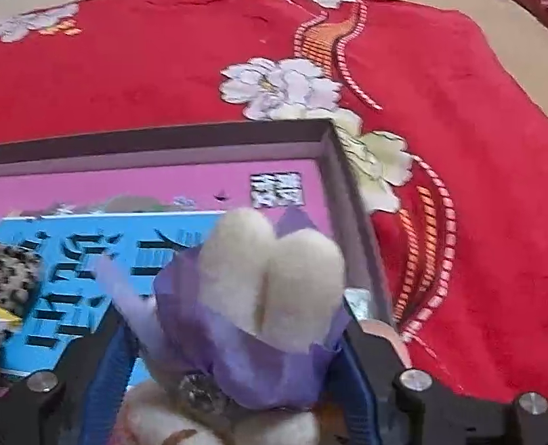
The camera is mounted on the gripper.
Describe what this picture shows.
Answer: A gripper is at a cream soft toy with purple fabric around it, above a dark-rimmed item with a pink and blue printed surface lying on red floral cloth.
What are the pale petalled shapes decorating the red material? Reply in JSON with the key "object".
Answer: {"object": "flowers"}
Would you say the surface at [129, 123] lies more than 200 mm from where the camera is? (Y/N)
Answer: Y
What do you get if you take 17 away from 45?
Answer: Taking 17 away from 45 leaves 28.
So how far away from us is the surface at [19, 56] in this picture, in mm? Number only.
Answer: 407
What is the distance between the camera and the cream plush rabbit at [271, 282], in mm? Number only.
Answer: 97
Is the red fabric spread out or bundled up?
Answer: The red fabric is spread out.
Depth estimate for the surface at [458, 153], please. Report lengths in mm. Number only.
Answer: 285
